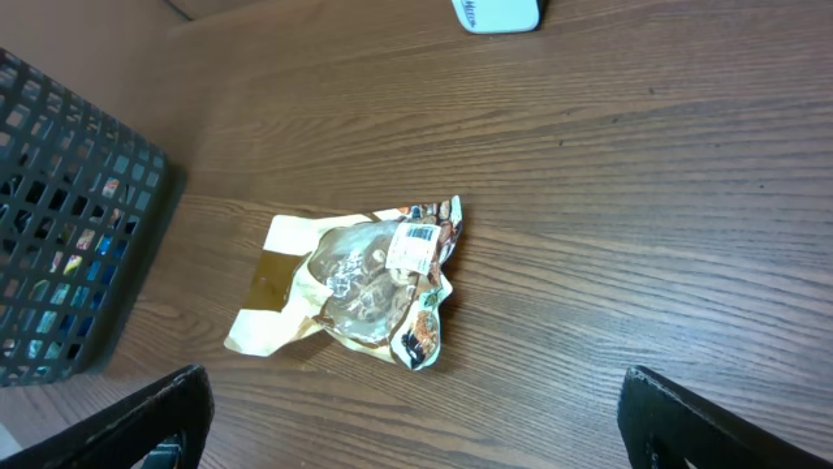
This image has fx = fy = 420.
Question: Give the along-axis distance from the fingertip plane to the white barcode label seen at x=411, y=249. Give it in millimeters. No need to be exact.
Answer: About 252 millimeters.

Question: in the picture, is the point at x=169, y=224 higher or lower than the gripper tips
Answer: Higher.

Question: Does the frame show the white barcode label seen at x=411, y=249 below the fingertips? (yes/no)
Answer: No.

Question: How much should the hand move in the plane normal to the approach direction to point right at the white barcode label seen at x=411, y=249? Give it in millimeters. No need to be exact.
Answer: Left 2 millimeters, then down 93 millimeters.

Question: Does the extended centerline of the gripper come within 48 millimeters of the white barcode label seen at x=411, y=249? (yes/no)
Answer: No.

